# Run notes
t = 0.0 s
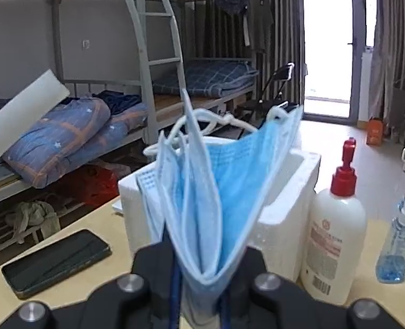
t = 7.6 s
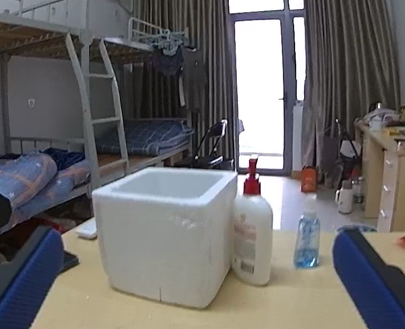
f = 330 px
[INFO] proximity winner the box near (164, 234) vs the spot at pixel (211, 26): the box near (164, 234)
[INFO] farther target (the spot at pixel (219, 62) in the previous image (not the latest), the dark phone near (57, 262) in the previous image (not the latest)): the spot at pixel (219, 62) in the previous image (not the latest)
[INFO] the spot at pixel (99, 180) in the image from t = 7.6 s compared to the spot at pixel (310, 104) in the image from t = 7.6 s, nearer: the spot at pixel (99, 180) in the image from t = 7.6 s
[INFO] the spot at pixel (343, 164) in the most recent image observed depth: 286.3 centimetres
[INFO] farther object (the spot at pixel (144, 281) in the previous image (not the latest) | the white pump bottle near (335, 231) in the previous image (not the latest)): the white pump bottle near (335, 231) in the previous image (not the latest)
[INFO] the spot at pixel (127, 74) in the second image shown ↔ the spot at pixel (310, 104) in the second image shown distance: 228.4 centimetres
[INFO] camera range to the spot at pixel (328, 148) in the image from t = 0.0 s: 275.0 centimetres
